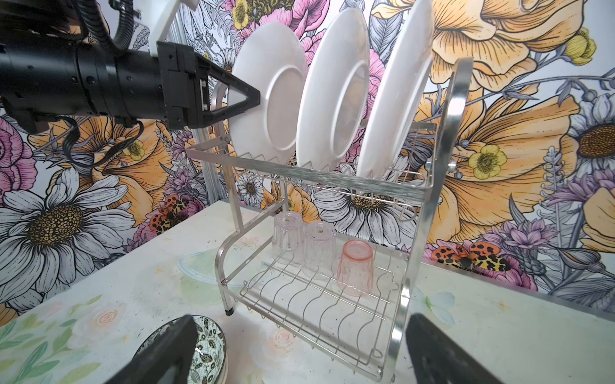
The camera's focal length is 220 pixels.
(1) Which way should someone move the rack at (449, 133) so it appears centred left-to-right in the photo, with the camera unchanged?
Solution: Left.
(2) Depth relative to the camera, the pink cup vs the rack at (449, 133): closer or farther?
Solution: Farther.
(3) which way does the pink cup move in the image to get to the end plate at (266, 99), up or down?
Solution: Up.
